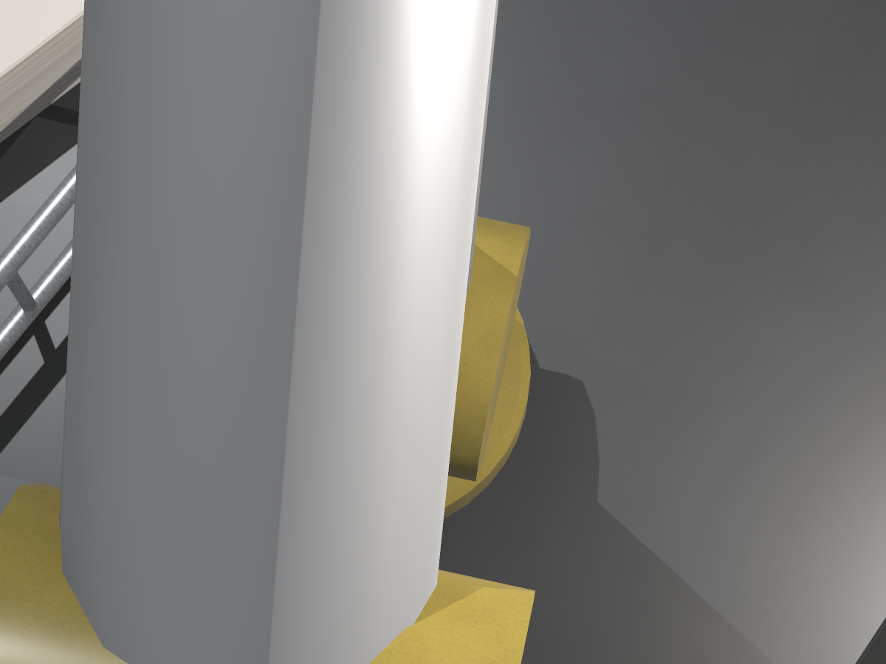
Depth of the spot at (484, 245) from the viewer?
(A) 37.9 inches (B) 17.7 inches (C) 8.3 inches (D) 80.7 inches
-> (A)
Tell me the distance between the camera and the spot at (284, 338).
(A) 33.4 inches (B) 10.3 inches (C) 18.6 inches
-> (C)
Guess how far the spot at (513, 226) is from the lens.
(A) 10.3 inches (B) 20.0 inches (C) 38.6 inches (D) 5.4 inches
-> (C)
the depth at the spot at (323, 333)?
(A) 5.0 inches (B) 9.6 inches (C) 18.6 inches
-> (C)
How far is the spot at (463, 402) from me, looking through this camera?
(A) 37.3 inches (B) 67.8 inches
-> (A)
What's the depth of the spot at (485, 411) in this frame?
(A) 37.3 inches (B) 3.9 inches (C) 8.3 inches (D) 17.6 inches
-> (A)
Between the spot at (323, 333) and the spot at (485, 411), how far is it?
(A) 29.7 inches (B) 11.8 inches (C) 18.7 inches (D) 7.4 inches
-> (C)
